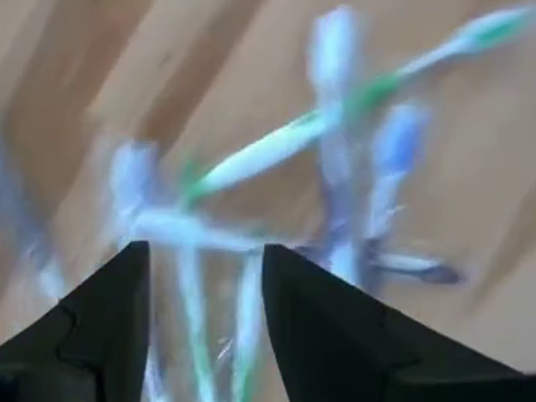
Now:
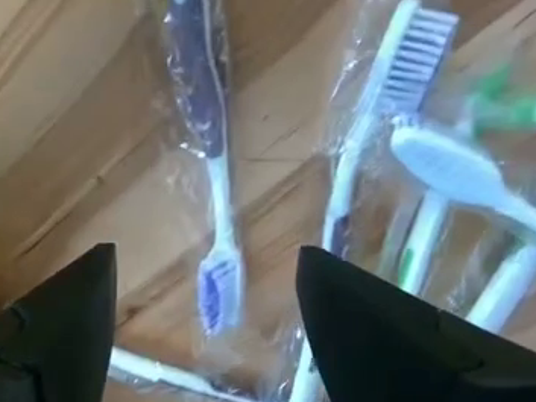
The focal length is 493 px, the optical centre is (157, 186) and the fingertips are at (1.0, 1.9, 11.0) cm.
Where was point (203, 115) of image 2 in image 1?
[29, 242]
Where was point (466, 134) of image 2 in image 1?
[182, 207]
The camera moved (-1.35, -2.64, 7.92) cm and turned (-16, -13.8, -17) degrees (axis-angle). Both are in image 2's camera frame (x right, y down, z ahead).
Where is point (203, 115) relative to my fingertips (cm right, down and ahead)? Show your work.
In image 1: (29, 242)
Lens distortion: small
Without the rotation = (29, 242) rotated by (16, 13.8, 17) degrees = (158, 83)
Disparity in x = 158 - 203 = -45 px
Pixels from centre = 158 - 157 = 1 px
Depth = (focal length * move right - pixels from centre * move ahead) / disparity = (493 * (-1.35) - 1 * 7.92) / (-45) = (-665.55 - 7.92) / (-45) = -673.47 / (-45) = 15.0 cm
Right of the camera = (x - centre x) * depth / focal length = (203 - 157) * 15.0 / 493 = 1.4 cm
Down from the camera = (y - centre y) * depth / focal length = (115 - 186) * 15.0 / 493 = -2.2 cm
From the fingertips = (right, down, depth) - fingertips = (1.4, -2.2, 15.0) - (1.0, 1.9, 11.0) = (0.4, -4.1, 4.0) cm
Between the fingers? no
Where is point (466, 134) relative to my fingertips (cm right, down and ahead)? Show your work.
In image 1: (182, 207)
Lens distortion: small
Without the rotation = (182, 207) rotated by (16, 13.8, 17) degrees = (320, 92)
Disparity in x = 320 - 466 = -146 px
Pixels from centre = 320 - 157 = 163 px
Depth = (focal length * move right - pixels from centre * move ahead) / disparity = (493 * (-1.35) - 163 * 7.92) / (-146) = (-665.55 - 1290.96) / (-146) = -1956.51 / (-146) = 13.4 cm
Right of the camera = (x - centre x) * depth / focal length = (466 - 157) * 13.4 / 493 = 8.4 cm
Down from the camera = (y - centre y) * depth / focal length = (134 - 186) * 13.4 / 493 = -1.4 cm
From the fingertips = (right, down, depth) - fingertips = (8.4, -1.4, 13.4) - (1.0, 1.9, 11.0) = (7.4, -3.3, 2.4) cm
Between the fingers? no
